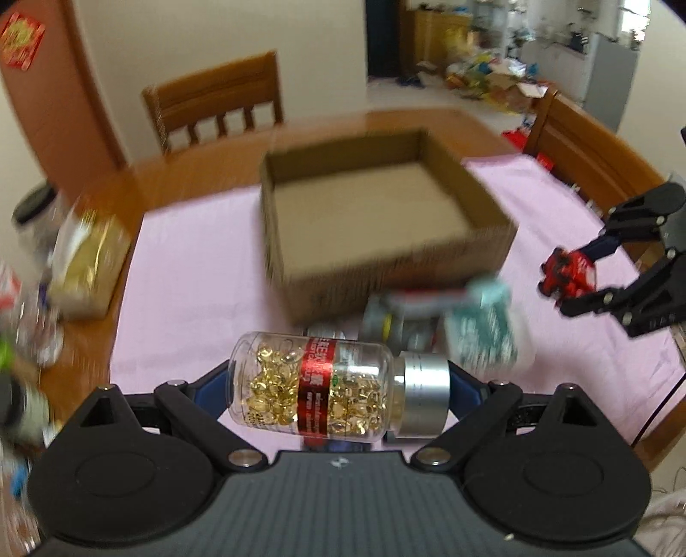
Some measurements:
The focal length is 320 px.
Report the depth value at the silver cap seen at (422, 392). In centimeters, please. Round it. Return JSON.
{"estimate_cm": 11}
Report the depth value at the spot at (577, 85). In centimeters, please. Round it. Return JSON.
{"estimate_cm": 262}
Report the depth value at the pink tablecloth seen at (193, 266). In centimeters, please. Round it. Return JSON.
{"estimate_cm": 38}
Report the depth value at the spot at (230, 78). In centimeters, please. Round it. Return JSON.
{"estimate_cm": 70}
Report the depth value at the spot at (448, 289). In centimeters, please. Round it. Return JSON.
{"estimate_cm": 33}
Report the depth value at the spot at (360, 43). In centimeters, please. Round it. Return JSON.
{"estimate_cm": 161}
